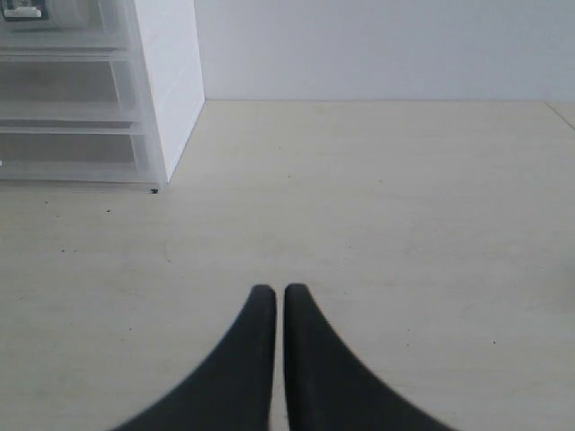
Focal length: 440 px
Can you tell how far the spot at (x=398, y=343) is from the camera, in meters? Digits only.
0.319
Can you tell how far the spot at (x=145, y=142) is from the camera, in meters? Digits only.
0.454
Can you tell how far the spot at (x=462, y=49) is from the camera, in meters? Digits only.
0.625
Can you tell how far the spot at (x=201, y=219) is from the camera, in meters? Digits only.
0.439
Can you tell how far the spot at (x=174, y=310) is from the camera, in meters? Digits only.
0.345
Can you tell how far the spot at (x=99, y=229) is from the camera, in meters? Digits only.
0.426
